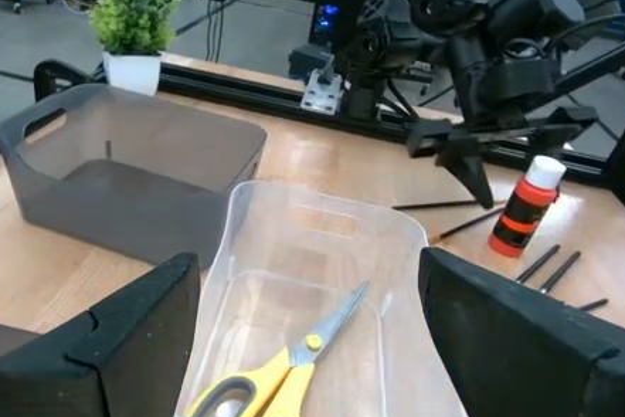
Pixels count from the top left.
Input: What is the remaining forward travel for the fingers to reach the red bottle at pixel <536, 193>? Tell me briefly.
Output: Approx. 0.293 metres.
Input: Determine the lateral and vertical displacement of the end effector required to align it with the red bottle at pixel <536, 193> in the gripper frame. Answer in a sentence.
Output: It's 0.237 metres right and 0.094 metres down.
